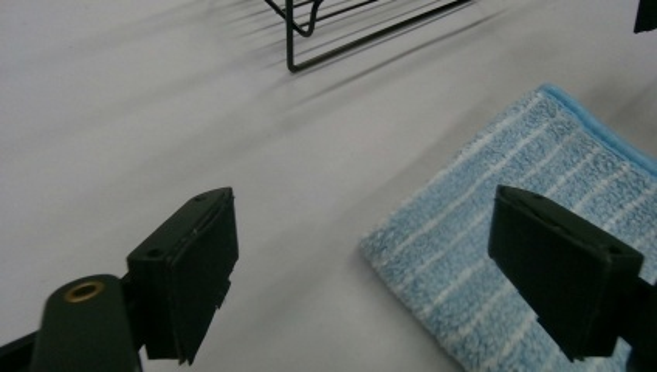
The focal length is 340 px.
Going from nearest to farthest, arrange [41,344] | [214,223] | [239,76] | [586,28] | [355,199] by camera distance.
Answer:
[41,344] → [214,223] → [355,199] → [239,76] → [586,28]

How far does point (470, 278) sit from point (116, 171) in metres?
0.18

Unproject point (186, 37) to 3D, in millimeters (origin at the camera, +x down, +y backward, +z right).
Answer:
(-102, -229, -98)

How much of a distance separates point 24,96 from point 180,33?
99 mm

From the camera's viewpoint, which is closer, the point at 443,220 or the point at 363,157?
the point at 443,220

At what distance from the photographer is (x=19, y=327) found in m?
0.13

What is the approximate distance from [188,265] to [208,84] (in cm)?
16.8

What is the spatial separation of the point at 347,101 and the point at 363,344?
0.462ft

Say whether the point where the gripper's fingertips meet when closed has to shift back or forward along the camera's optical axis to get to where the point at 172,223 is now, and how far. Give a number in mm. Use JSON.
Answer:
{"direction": "back", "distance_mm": 38}

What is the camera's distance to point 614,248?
0.210 ft

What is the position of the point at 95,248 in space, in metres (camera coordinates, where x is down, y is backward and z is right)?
(0.028, -0.150, -0.105)

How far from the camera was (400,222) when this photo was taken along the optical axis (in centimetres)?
14.3

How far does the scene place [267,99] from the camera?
0.680 ft

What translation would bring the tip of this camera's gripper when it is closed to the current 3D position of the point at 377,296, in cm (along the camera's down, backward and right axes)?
(4.3, -3.9, 1.2)

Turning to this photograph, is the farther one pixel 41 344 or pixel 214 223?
pixel 214 223

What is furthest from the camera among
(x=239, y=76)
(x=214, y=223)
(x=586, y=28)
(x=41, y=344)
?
(x=586, y=28)

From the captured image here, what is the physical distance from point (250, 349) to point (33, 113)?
175mm

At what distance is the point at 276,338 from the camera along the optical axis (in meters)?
0.14

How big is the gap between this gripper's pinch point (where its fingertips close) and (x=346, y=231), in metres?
0.06

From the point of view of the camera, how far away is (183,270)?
0.07m

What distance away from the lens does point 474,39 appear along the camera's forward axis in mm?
265

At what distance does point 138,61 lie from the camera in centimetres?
21.3

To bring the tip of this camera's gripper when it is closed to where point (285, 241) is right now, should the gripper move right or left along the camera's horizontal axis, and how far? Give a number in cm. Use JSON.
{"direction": "left", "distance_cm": 3.0}

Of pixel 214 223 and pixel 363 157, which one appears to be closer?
pixel 214 223

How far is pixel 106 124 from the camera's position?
0.18 meters

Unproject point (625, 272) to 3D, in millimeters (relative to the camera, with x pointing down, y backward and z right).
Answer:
(16, -62, 55)

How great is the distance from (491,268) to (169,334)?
0.13m
